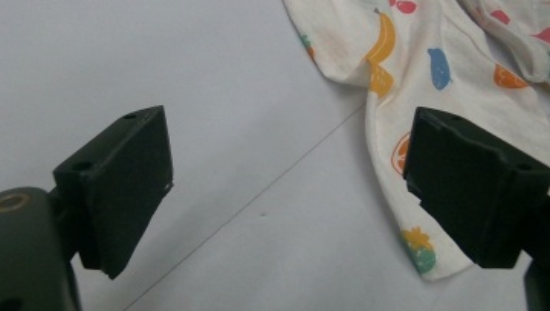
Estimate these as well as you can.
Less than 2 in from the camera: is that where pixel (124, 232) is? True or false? false
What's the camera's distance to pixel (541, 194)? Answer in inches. 2.9
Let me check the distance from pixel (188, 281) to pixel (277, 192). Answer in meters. 0.054
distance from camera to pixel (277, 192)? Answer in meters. 0.153
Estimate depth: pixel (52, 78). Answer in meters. 0.147
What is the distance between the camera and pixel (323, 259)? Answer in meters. 0.145
